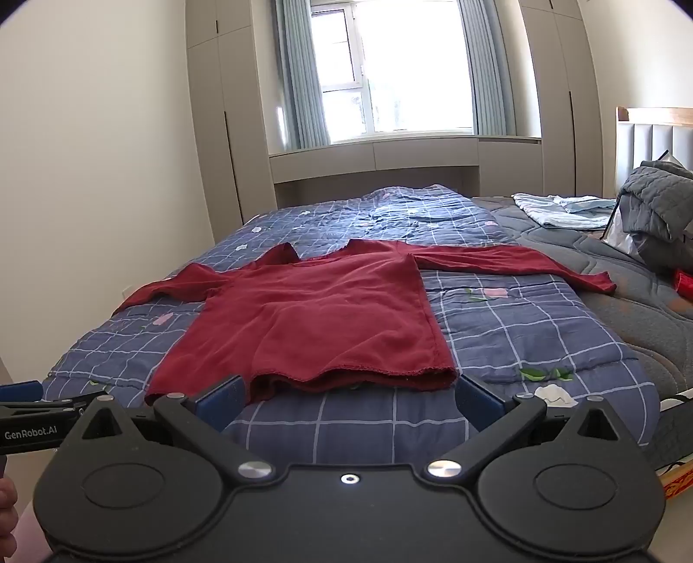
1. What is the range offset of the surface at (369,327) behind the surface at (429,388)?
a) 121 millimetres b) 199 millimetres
a
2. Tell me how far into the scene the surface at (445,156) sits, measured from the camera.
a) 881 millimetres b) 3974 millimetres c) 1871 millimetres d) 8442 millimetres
c
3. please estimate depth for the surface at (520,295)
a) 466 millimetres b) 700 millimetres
a
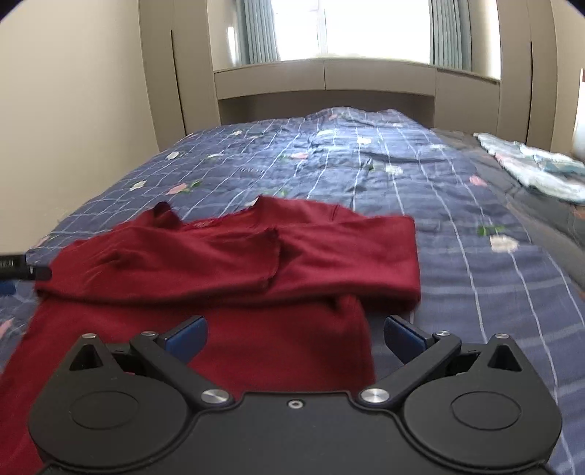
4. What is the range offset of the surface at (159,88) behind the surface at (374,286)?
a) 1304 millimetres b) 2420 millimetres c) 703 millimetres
a
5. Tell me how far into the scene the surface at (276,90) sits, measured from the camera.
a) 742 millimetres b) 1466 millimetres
b
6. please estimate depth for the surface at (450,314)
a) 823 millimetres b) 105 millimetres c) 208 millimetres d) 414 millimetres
c
